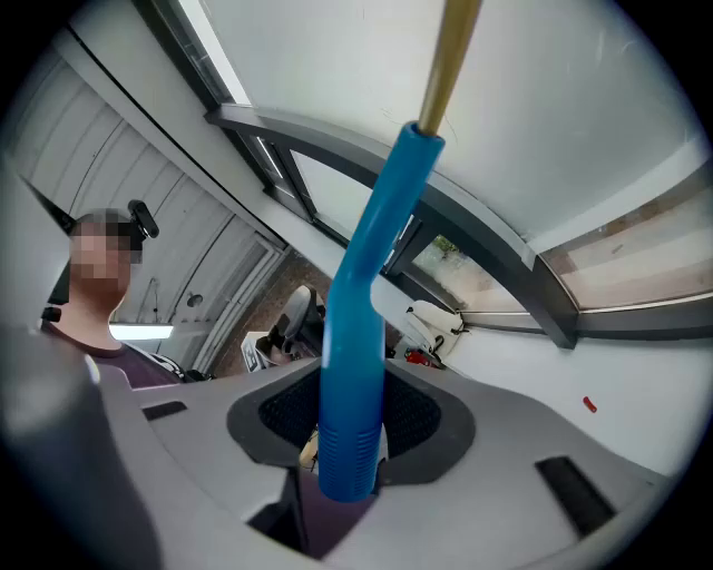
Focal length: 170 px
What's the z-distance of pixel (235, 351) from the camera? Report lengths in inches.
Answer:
92.9 inches
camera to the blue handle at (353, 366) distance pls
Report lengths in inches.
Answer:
3.4 inches
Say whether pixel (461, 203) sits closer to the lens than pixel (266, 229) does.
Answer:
yep
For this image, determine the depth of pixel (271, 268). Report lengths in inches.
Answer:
95.7 inches
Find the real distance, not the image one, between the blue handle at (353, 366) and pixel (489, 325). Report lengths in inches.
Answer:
46.6 inches
